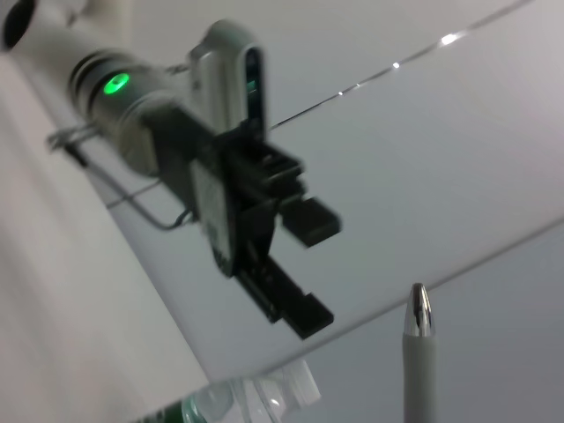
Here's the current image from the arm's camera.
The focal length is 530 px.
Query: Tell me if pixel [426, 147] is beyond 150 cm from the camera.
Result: nope
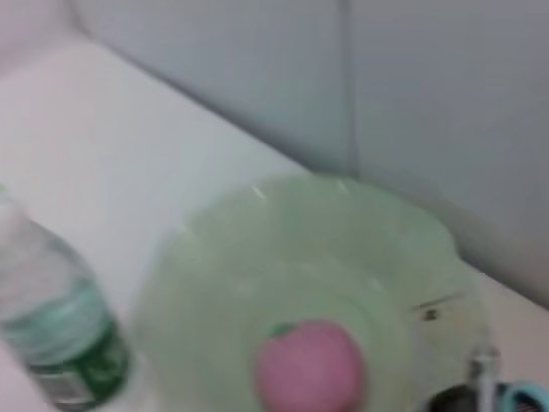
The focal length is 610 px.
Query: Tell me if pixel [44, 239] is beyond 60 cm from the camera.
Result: nope
